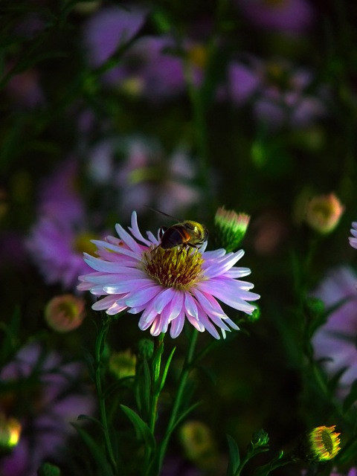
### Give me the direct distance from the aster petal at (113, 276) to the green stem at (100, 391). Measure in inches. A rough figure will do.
1 inch

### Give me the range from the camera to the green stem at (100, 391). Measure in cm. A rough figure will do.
22 centimetres

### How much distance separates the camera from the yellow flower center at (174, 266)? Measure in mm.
233 millimetres

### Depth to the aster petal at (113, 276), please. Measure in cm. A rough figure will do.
22 centimetres

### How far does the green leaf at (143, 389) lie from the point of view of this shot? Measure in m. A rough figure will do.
0.23 metres

